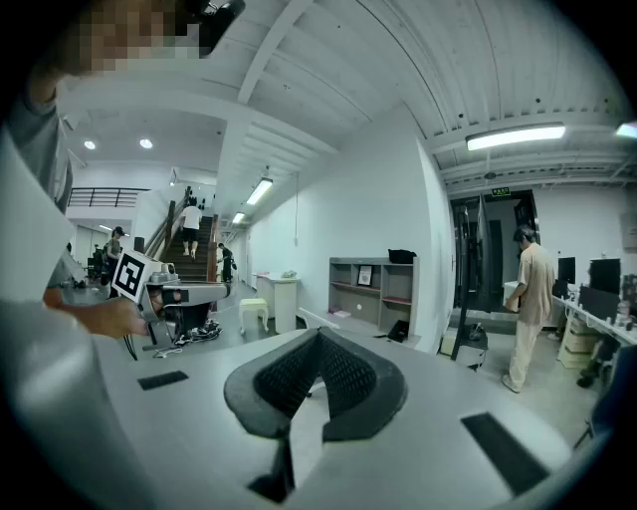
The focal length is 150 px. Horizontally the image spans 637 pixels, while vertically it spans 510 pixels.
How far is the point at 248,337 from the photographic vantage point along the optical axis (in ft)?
5.597

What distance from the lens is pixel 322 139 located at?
5.259ft

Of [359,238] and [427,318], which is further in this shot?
[359,238]

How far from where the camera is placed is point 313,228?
2151 mm

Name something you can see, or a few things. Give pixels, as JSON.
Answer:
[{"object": "person", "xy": [527, 299]}]

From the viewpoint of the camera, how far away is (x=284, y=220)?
2886 millimetres

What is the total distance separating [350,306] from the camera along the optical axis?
1.545m

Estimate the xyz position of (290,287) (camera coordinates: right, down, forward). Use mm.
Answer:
(-381, 424, 1952)

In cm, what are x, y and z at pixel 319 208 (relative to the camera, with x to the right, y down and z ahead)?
(1.5, -65.1, 204.4)

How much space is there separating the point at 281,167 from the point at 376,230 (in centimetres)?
212.4

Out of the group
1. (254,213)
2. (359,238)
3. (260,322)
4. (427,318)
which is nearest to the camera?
(427,318)

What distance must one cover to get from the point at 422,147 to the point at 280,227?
8.801ft

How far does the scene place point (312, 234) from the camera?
2156mm

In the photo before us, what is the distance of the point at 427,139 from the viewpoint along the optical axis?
1.457m

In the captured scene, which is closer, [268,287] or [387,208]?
[387,208]

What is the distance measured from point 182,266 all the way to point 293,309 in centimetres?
303.8

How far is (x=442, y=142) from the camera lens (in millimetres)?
1325

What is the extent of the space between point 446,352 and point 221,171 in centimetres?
437.0
